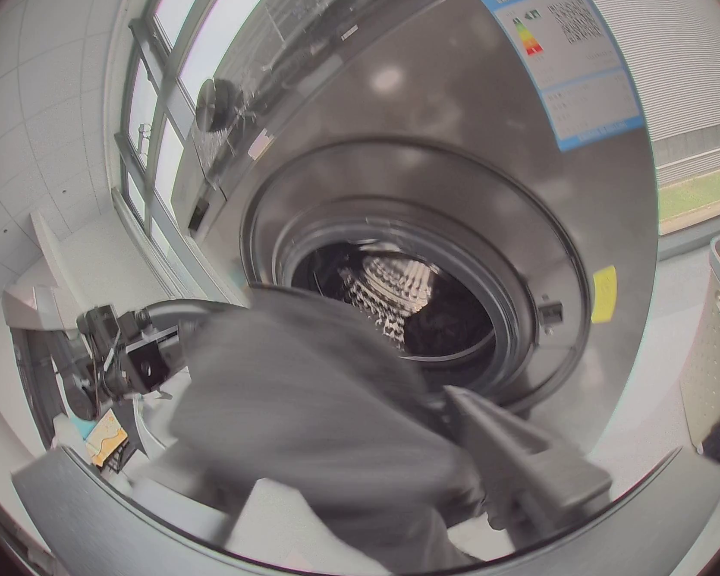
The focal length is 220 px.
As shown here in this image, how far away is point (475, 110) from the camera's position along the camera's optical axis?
0.098 meters

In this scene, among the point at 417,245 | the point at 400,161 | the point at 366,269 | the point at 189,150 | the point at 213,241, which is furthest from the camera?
the point at 366,269

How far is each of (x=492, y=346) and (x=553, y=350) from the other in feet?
0.359

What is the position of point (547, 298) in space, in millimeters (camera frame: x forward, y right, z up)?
(155, 158, -11)

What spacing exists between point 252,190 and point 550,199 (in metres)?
0.268

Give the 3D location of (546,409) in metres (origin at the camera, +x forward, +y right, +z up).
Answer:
(0.226, 0.249, -0.169)

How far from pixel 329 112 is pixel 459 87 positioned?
0.091 metres

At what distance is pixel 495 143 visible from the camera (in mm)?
105

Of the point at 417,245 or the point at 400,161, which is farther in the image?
the point at 417,245

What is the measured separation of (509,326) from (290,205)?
250 mm

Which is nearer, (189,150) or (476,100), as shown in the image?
(476,100)

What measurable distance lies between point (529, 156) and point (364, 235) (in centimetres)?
14.0

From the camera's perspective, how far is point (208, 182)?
23.0 cm

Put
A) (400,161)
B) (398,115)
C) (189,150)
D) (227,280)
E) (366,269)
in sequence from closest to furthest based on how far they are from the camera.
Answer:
(398,115) < (400,161) < (189,150) < (227,280) < (366,269)

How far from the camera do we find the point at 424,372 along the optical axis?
15.36 inches

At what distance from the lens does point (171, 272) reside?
2.317 meters

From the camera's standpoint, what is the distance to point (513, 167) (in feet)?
0.355

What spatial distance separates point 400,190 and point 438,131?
0.054 meters

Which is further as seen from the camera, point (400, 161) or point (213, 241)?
point (213, 241)

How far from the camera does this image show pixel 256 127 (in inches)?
6.33

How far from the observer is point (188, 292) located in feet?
7.908

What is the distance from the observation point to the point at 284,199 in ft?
0.717

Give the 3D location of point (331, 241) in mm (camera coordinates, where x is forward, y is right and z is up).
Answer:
(217, -28, 46)
